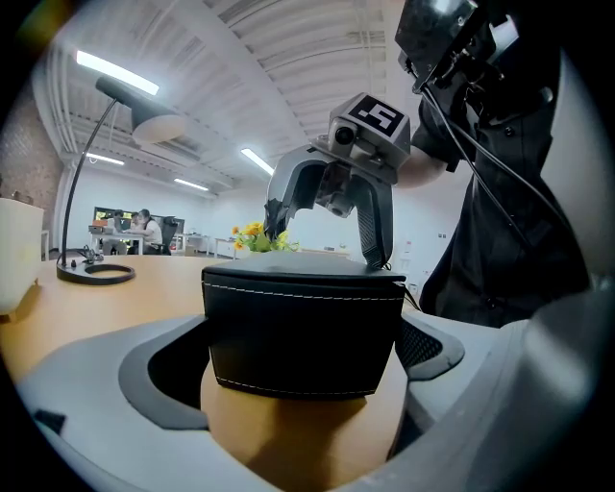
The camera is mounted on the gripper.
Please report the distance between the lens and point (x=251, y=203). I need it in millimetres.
3772 mm.
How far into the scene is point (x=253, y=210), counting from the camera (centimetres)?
374.7 cm.
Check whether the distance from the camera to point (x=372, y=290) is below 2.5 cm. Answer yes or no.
No.
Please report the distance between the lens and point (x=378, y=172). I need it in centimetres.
11.8 cm.
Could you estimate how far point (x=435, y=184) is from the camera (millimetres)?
2179 mm.
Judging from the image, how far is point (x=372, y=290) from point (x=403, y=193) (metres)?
3.184 m.
